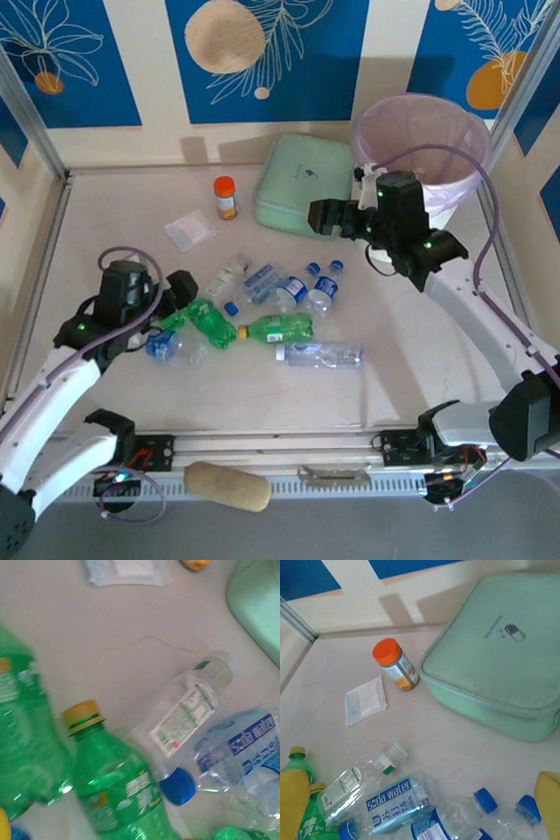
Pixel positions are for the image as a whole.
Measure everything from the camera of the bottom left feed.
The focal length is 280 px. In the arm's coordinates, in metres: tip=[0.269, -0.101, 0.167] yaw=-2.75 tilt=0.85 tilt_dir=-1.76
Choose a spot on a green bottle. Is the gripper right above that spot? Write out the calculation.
Green bottle: at (120, 810)
Spot straight below the gripper: (60, 802)
Offset right in the image: about 0.039 m
Offset up in the image: about -0.006 m
Image right, in the arm's axes = (cos(yaw), sin(yaw)) = (cos(-2.75), sin(-2.75)) = (-0.924, -0.382)
Image up, in the arm's axes = (-sin(yaw), cos(yaw)) = (0.382, -0.924)
Move = offset right * image right + offset up * image up = 0.039 * (-0.924, -0.382) + (-0.006) * (0.382, -0.924) = (-0.038, -0.009) m
New position = tip + move = (0.269, -0.101) + (-0.038, -0.009) = (0.231, -0.110) m
Length of the move = sqrt((-0.038)^2 + (-0.009)^2) = 0.039 m
Lined up (within 0.02 m)? 0.039 >= 0.02, so no
